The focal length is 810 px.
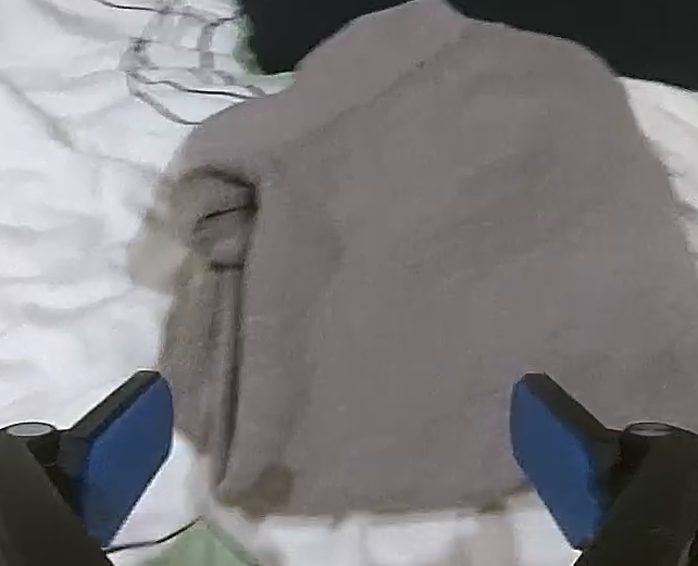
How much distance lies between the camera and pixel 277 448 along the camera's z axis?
0.26 meters

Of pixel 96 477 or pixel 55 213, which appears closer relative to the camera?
pixel 96 477

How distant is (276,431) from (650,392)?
0.14 meters

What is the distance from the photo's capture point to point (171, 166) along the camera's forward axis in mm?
385

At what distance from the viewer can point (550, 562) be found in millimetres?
249

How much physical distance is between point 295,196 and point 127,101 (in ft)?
0.58

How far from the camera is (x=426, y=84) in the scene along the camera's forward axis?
36.5 centimetres

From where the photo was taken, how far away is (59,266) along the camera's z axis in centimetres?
34.1

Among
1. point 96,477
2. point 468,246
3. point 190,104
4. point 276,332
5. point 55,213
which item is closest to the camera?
point 96,477

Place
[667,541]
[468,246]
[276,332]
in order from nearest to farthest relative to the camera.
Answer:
[667,541]
[276,332]
[468,246]

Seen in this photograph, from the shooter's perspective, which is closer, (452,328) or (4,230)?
(452,328)

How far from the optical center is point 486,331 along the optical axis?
0.30 meters

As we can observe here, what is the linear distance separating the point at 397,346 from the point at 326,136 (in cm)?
9.8

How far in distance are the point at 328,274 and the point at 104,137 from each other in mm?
171

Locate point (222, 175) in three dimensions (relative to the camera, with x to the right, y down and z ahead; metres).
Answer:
(-0.048, -0.040, 0.300)

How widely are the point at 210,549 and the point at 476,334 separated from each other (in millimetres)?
125

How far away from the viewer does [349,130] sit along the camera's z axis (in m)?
0.34

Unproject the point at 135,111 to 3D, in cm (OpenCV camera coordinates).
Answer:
(-11.7, -9.2, 42.4)

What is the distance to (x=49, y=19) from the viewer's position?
1.631ft

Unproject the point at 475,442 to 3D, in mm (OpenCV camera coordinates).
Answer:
(45, 57, 281)

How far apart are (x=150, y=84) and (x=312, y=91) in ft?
0.41

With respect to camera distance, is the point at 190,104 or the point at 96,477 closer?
the point at 96,477

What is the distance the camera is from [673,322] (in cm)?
30.0
